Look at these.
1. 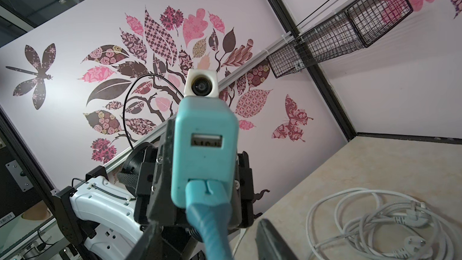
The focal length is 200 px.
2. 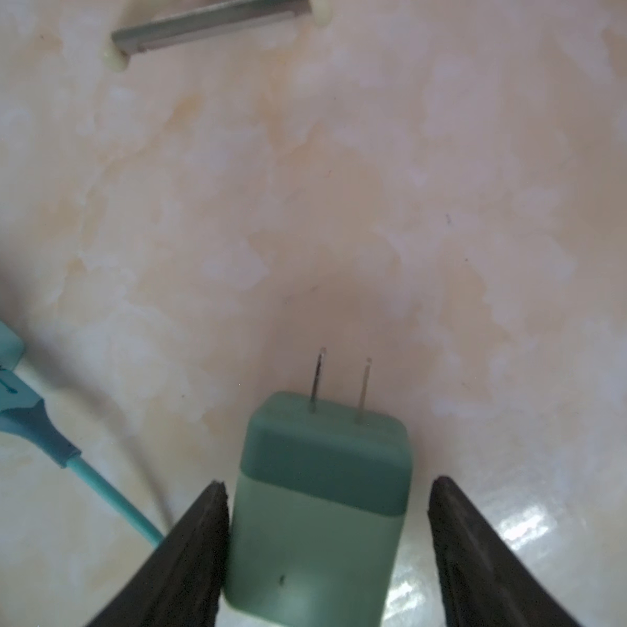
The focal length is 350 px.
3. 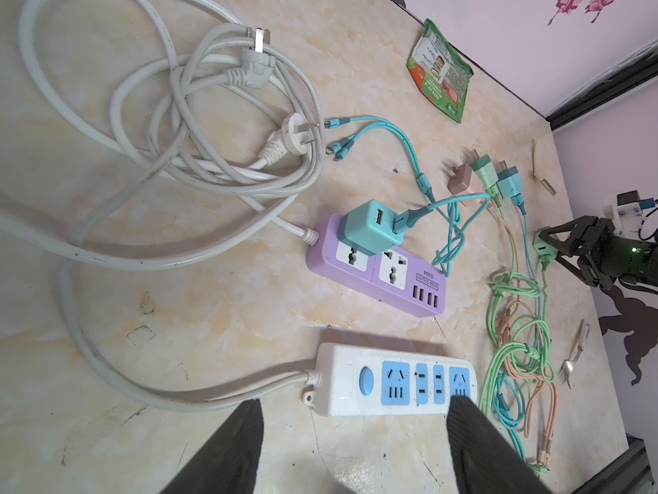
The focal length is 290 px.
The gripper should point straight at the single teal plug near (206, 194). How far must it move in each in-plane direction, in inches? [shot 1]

right: 0.0 / up: 1.2

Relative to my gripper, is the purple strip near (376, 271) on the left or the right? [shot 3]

right

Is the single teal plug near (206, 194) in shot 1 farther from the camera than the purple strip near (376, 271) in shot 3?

no

